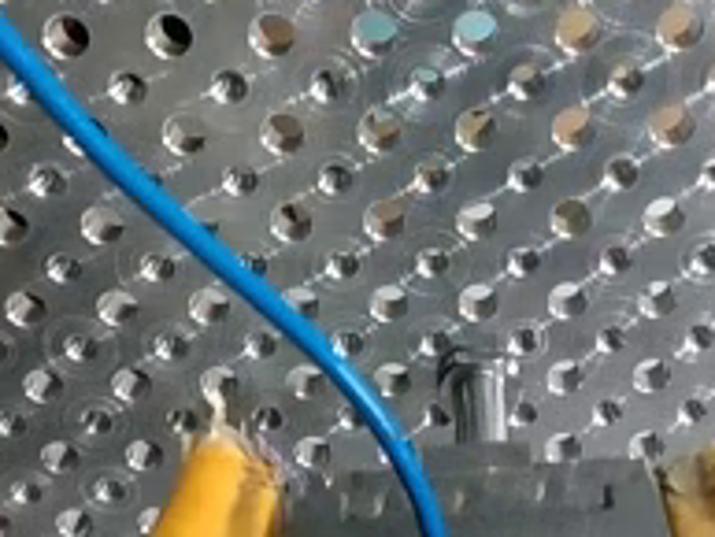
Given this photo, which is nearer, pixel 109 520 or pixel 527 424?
pixel 527 424

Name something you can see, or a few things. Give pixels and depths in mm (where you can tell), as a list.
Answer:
- grey connector (483, 498): 129 mm
- blue cable (135, 187)

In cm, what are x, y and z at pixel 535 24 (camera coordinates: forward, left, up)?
(21.9, -3.5, 4.8)

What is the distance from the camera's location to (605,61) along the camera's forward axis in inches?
8.72

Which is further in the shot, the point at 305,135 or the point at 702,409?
the point at 702,409

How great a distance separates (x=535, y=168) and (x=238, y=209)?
0.208 feet

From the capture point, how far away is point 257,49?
0.740ft

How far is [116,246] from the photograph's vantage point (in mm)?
247

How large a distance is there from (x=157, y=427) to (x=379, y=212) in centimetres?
7.6

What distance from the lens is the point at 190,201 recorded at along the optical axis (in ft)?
0.792

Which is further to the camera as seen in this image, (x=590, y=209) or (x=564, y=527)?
(x=590, y=209)

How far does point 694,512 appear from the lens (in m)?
0.126

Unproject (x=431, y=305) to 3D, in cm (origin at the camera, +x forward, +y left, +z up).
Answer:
(24.8, -1.7, -0.8)

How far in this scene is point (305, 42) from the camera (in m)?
0.224

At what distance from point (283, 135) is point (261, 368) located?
0.056 meters

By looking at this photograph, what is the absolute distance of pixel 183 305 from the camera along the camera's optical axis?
0.252 meters

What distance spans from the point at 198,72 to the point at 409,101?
0.139 ft

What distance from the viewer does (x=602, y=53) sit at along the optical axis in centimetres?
22.1
